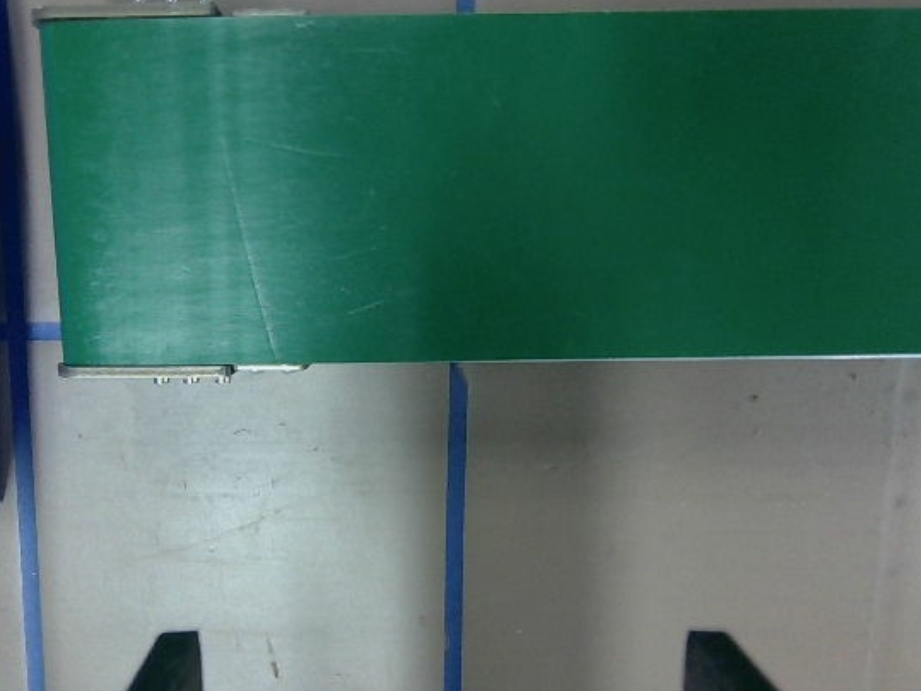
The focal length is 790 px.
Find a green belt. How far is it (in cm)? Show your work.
Location: (686, 183)
Endpoints: (485, 16), (491, 359)
Apparent span = √((491 − 485)² + (359 − 16)²) = 343 px
True span ≈ 14.9 cm
Depth = focal length × true span / apparent span = 790 × 14.9 / 343 = 34.3 cm
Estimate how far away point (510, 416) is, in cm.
43.5
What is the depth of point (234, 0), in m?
0.40
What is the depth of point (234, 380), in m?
0.43
